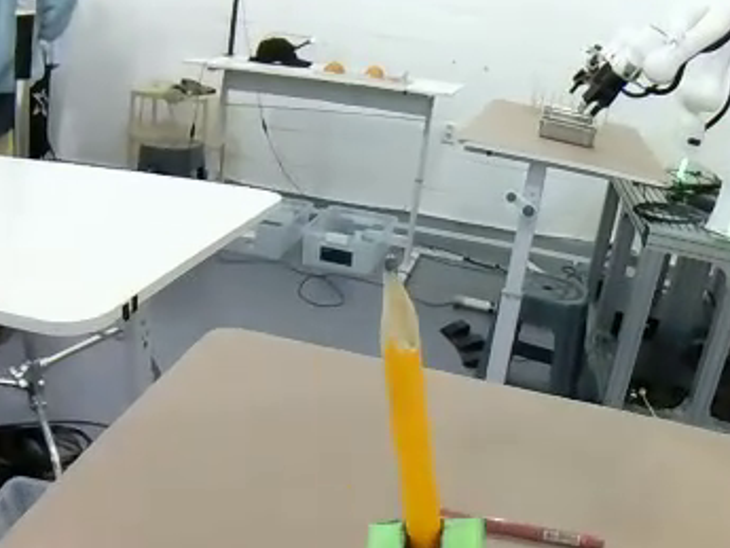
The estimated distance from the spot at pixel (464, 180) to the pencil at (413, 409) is 13.4 feet.
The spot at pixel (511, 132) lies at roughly 7.9 feet from the camera.
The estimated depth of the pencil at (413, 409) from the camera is 0.4 feet.
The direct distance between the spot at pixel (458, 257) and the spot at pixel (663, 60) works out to 6.7 feet.
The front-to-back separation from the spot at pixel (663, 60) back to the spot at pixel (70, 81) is 7.5 feet.
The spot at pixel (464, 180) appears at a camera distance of 13.6 feet.
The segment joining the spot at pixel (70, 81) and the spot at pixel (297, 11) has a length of 4.8 feet.
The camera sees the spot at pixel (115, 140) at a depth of 14.5 feet.
